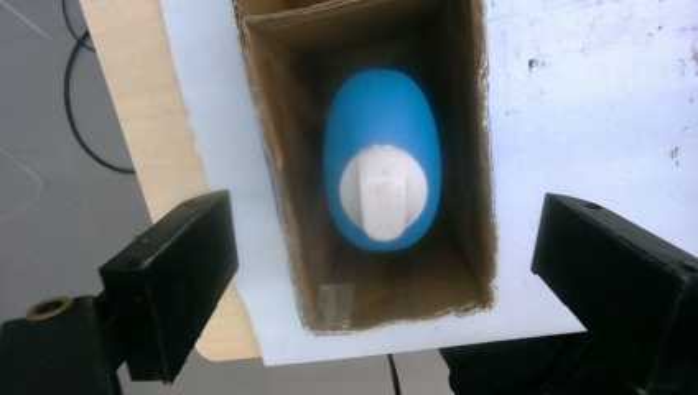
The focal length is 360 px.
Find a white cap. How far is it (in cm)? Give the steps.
Position in the image: (384, 188)
Opposite edges: (352, 159), (414, 220)
Size in pixels = √((414 - 352)² + (220 - 159)²) = 87 px
Real size ≈ 3.2 cm
Depth = focal length · real size / size in pixels = 360 · 3.2 / 87 = 13.2 cm
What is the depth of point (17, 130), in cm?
107.5
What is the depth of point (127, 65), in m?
0.343
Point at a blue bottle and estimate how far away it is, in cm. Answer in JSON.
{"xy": [381, 155], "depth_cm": 12.9}
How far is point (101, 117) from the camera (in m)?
1.042
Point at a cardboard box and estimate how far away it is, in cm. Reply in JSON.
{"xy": [450, 259], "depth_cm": 21.6}
